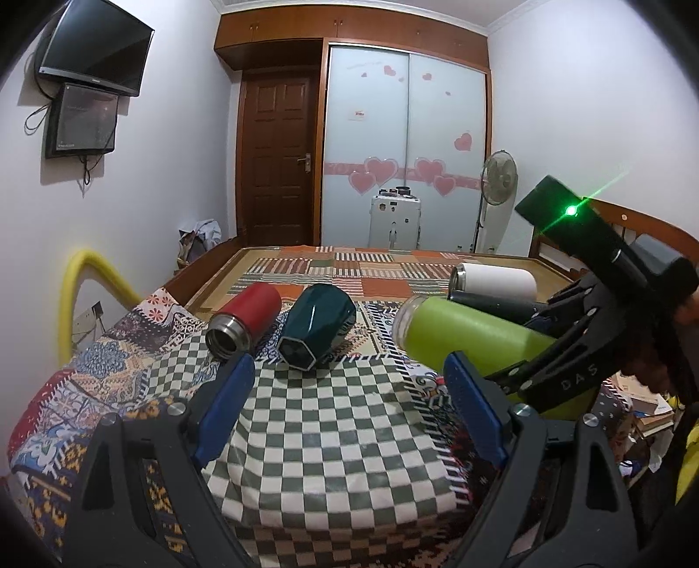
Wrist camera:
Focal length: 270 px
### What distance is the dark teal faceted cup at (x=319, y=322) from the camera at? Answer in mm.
about 263 mm

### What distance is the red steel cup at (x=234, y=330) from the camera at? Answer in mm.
about 257 mm

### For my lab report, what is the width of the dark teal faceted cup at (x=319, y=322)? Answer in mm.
about 63 mm

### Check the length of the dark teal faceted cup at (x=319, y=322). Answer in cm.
about 10.2 cm

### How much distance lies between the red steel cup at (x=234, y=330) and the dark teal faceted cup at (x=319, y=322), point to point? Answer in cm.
about 9.0 cm

